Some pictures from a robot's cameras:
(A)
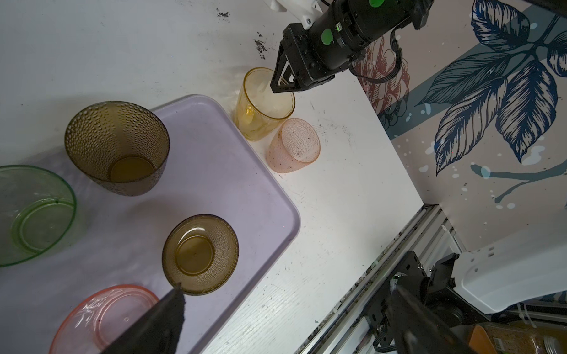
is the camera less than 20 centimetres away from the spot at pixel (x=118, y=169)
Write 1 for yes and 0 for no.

0

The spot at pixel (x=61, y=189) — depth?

Roughly 20.0 centimetres

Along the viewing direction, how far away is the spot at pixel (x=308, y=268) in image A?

Roughly 35.7 centimetres

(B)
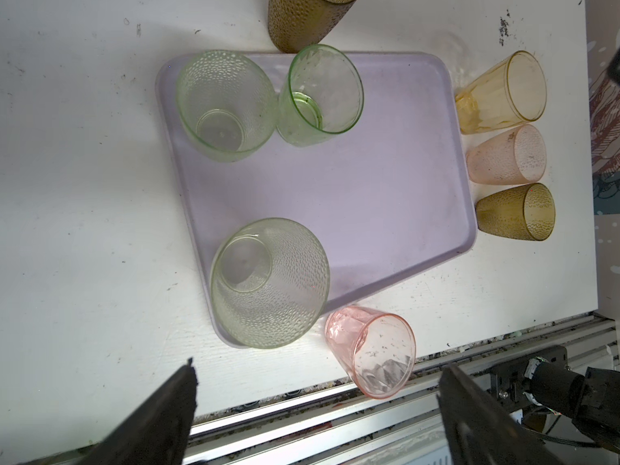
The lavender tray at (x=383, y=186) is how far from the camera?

Roughly 35.1 centimetres

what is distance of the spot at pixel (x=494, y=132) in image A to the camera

Roughly 46.1 centimetres

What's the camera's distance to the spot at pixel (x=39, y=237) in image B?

Roughly 22.6 centimetres

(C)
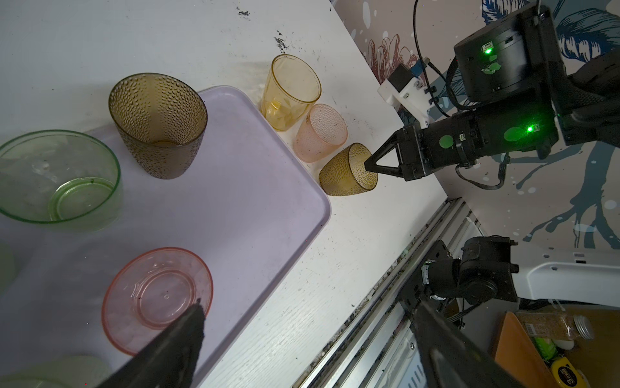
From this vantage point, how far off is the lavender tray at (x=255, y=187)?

Roughly 32.9 centimetres

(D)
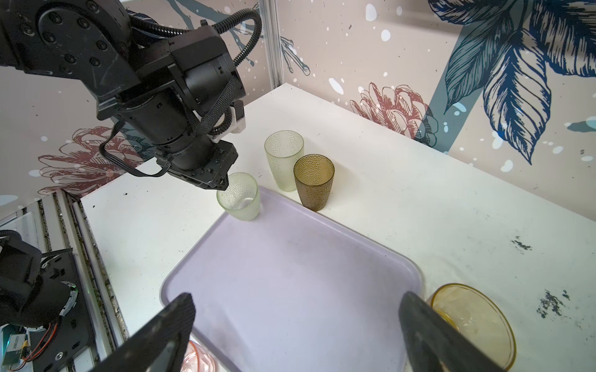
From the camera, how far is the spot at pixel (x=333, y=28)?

Roughly 58.5 centimetres

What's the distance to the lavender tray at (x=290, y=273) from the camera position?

Roughly 37.0 centimetres

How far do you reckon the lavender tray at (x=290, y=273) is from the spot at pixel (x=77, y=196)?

Roughly 63.0 centimetres

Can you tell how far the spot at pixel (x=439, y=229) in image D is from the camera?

Roughly 40.6 centimetres

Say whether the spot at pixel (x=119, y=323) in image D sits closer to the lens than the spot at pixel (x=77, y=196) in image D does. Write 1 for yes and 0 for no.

1

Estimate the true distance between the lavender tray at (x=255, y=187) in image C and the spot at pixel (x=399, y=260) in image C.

Roughly 31.2 centimetres

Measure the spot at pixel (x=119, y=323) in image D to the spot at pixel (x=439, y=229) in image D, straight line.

Roughly 59.7 centimetres

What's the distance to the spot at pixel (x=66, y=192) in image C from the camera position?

Roughly 22.4 centimetres

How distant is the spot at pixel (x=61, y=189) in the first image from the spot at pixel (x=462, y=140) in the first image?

Roughly 72.3 centimetres

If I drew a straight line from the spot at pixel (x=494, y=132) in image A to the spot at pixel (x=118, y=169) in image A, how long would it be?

Roughly 70.7 centimetres

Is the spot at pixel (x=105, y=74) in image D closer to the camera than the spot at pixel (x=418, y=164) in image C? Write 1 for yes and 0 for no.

1

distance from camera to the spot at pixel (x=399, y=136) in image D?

Roughly 57.6 centimetres

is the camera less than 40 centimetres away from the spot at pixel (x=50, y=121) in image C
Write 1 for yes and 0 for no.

1

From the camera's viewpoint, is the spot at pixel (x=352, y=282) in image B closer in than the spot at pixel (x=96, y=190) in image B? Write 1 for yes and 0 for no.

0

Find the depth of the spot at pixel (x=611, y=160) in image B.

Roughly 57.7 centimetres

